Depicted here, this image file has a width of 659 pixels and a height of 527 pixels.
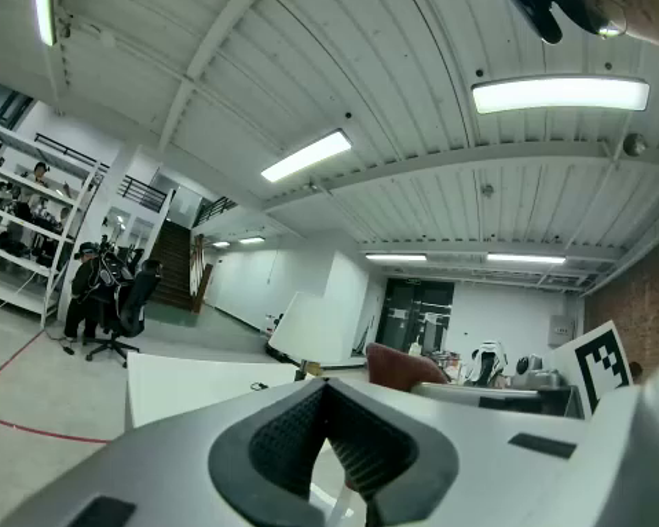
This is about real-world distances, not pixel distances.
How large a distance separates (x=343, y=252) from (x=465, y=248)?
2.271 metres

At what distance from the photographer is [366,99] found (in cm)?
156.7

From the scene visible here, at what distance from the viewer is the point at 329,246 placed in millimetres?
4128

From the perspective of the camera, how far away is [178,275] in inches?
193.52

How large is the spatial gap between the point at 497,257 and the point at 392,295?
2896mm

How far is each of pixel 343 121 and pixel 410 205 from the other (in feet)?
5.133

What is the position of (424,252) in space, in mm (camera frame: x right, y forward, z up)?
(1749, 3645, 217)

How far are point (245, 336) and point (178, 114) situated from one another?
3.690 meters

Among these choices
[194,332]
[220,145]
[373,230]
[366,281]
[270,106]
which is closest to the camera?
[270,106]

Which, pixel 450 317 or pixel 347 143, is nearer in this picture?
pixel 347 143

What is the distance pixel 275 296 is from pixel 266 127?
3427mm

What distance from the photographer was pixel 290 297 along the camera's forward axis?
167.71 inches

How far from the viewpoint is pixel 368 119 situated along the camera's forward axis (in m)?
1.762

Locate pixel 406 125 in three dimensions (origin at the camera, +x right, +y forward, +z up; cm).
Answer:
(72.6, 171.2, 130.1)

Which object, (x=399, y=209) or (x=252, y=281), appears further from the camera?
(x=252, y=281)

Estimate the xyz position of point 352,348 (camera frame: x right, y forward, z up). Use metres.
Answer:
(0.584, 4.792, -2.087)

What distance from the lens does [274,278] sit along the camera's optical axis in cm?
478.8

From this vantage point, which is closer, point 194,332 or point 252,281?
point 194,332

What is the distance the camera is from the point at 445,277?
4.433 meters

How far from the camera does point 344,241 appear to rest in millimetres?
4212

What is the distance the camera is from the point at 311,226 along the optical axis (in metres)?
4.355

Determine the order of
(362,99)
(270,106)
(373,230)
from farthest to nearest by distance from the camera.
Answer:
1. (373,230)
2. (270,106)
3. (362,99)

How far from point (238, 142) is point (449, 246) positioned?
3675 millimetres
